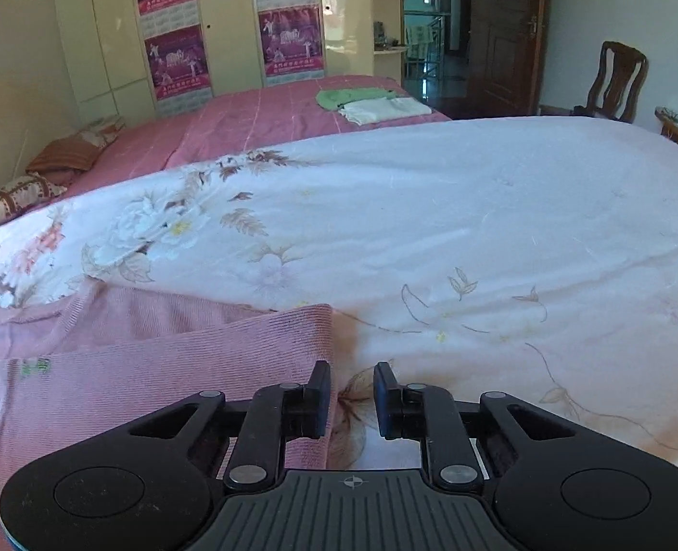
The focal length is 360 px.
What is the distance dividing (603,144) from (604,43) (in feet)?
6.927

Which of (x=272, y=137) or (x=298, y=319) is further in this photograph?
(x=272, y=137)

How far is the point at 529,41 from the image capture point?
1.965 metres

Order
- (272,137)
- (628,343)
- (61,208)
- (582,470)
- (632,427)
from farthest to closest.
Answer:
(272,137)
(61,208)
(628,343)
(632,427)
(582,470)

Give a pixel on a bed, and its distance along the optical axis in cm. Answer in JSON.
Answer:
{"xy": [498, 221], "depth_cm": 25.3}

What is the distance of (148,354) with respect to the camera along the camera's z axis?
0.188 m

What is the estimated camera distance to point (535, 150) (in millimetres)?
339

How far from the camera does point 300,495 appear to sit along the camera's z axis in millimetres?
52

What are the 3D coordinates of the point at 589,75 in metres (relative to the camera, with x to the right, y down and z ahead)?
(1.636, -1.344, 1.669)

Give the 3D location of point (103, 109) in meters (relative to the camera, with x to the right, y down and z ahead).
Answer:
(-1.637, -1.148, 1.900)

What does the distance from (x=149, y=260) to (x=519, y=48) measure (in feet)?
9.705

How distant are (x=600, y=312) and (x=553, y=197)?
133mm

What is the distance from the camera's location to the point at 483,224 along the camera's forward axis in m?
0.252

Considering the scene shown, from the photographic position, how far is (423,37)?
11.118 ft

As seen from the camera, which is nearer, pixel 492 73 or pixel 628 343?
pixel 628 343

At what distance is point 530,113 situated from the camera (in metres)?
2.272

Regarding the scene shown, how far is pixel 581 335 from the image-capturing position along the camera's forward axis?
17.3 centimetres

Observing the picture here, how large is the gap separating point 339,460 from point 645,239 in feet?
0.979
